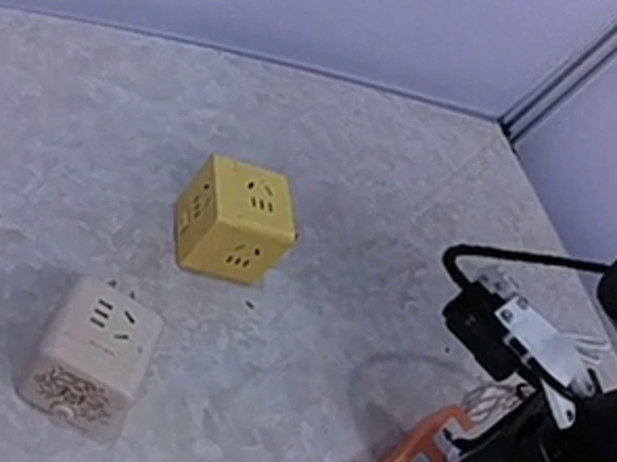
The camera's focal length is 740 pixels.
> Would you be wrong to say the white plug located at (86, 375) is in neither the centre nor the right of the picture?
No.
> Looking at this photo directly, which side of the picture is the white plug located at (86, 375) on, left or right?
Left.
